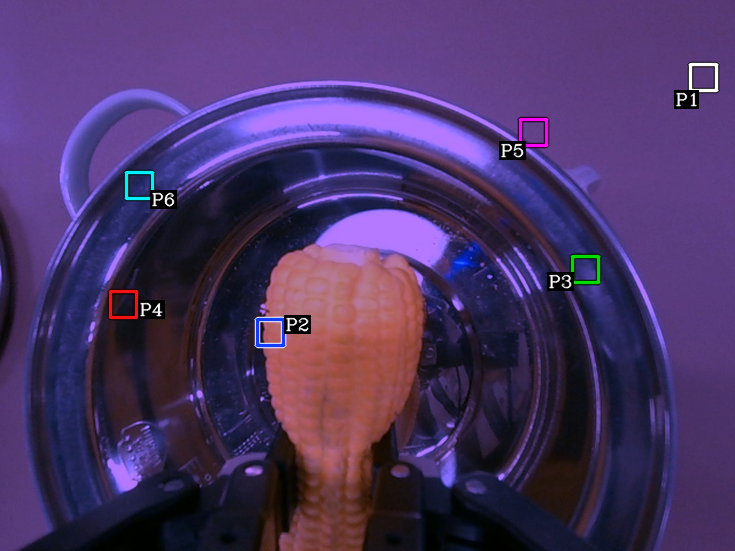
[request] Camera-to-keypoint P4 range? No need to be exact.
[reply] Close to 19 centimetres.
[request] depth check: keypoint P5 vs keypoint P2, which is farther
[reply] It's keypoint P5.
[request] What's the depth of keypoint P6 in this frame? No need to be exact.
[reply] Around 17 centimetres.
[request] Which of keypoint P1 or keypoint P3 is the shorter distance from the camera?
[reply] That would be keypoint P3.
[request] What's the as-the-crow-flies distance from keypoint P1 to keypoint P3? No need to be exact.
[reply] Straight line: 21 centimetres.
